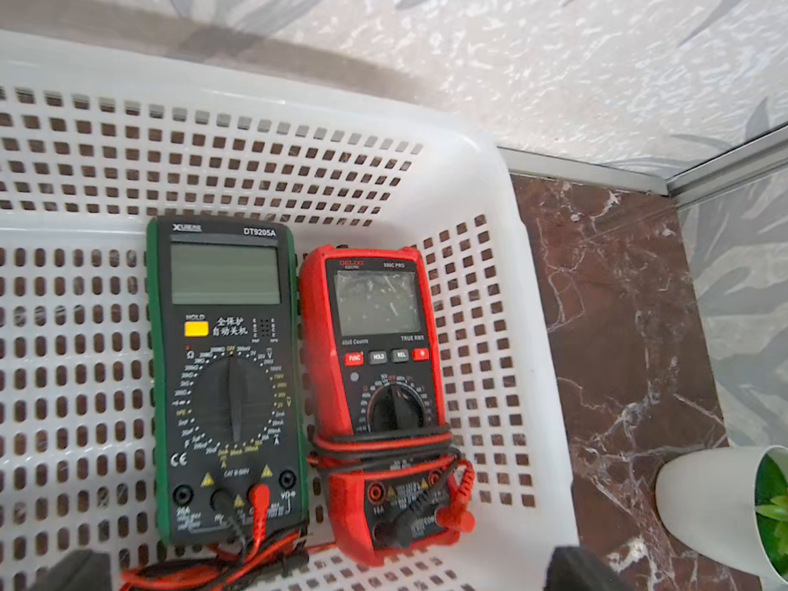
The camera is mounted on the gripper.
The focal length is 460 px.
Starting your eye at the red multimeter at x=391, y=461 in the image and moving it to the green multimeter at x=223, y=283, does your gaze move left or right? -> Left
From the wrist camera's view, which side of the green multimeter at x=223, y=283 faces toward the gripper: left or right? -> Right
